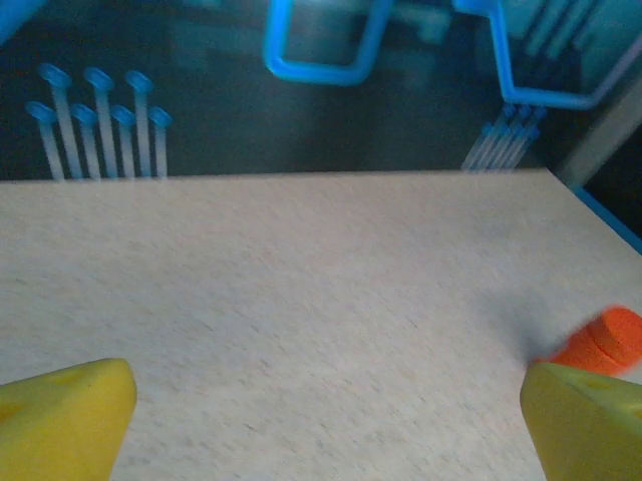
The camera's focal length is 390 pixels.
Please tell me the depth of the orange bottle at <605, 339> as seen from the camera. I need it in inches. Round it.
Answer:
14 in
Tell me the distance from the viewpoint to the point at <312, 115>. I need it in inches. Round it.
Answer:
20 in
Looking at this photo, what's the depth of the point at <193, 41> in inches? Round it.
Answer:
15 in
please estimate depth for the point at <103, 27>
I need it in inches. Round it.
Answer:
14 in
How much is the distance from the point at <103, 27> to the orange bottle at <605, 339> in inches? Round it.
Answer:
21 in
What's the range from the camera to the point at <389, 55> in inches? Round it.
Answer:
19 in
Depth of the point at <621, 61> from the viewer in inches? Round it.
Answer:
25 in
